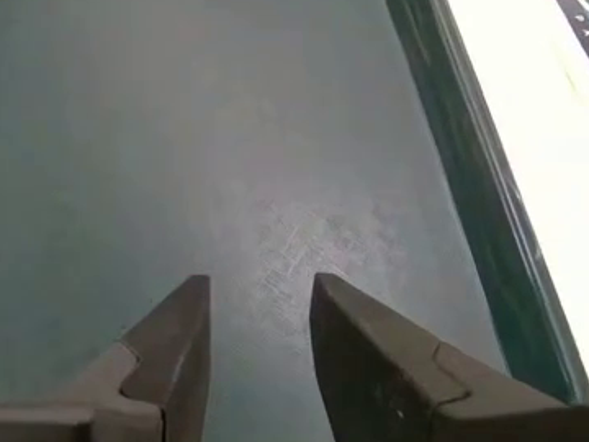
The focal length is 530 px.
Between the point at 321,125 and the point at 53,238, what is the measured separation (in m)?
0.14

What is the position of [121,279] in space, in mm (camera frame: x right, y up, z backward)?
(-79, -27, -235)

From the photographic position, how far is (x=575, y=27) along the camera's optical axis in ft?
1.03

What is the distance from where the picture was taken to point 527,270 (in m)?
0.26

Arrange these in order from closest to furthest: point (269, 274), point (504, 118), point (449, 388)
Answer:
point (449, 388) → point (269, 274) → point (504, 118)

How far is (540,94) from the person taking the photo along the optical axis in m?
0.30

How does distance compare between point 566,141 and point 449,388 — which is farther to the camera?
point 566,141

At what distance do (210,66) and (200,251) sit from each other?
99 millimetres

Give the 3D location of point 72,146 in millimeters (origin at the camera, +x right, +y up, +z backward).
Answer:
(-109, 37, -247)

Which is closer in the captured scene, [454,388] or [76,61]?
[454,388]

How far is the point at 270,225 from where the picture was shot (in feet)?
0.84

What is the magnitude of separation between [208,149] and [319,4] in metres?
0.11

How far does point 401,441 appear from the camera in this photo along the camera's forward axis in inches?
2.71

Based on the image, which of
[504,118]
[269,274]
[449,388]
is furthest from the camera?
[504,118]

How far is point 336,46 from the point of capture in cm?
28.9

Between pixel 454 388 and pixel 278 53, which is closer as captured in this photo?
pixel 454 388

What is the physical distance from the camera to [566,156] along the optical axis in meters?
0.30

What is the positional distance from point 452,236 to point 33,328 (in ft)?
0.66

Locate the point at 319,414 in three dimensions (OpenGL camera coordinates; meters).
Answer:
(0.010, -0.084, -0.236)

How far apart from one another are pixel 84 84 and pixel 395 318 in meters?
0.23

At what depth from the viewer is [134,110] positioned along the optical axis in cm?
25.8

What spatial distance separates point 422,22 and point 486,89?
4.9cm

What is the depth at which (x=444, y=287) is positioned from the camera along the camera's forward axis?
0.861 feet
